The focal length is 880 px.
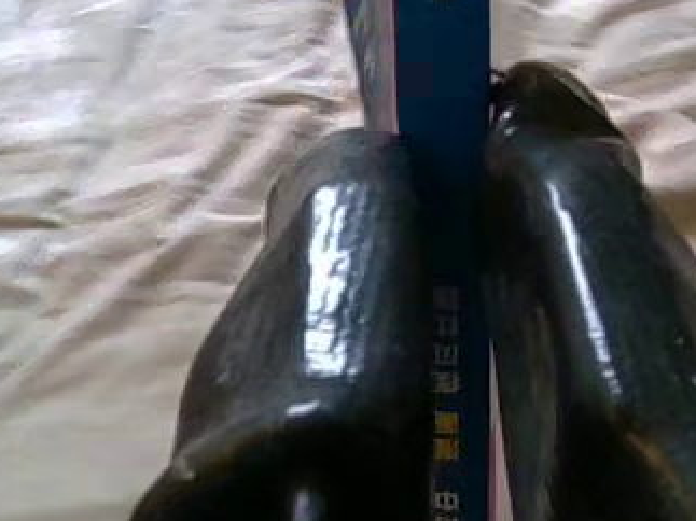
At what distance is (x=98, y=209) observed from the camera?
48.6 centimetres

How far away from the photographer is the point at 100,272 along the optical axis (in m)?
0.451

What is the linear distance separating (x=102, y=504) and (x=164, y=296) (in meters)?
0.107

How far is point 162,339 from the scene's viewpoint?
0.407 metres

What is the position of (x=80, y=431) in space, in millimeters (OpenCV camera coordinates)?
(-116, 75, 386)

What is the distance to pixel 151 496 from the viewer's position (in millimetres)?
69

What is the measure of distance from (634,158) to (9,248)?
1.515 ft

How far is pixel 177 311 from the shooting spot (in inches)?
16.37

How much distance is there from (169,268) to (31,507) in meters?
0.128

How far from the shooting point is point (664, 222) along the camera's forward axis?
71 mm

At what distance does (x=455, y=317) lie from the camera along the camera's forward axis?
0.302 ft

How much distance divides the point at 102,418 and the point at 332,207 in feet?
1.125

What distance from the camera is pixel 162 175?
1.602ft

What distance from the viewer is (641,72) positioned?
0.422m

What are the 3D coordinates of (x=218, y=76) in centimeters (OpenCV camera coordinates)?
(-8.0, -11.4, 53.9)

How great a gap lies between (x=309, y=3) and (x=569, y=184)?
1.704 ft

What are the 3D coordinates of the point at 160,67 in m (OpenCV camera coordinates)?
(-0.120, -0.124, 0.564)
